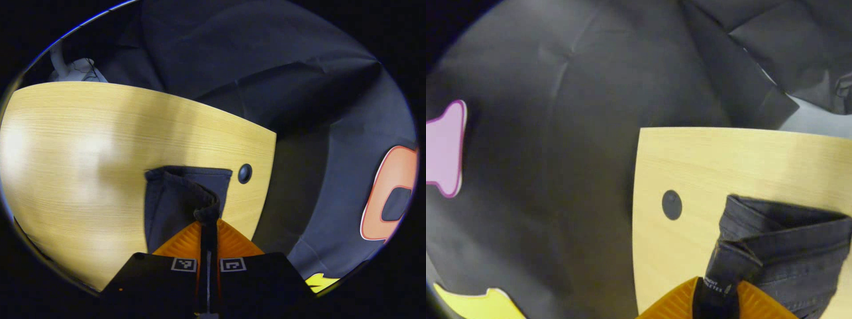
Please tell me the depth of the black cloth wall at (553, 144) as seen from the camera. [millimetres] 380 mm
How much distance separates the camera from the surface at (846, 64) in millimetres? 427 mm
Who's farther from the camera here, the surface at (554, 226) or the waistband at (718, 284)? the surface at (554, 226)
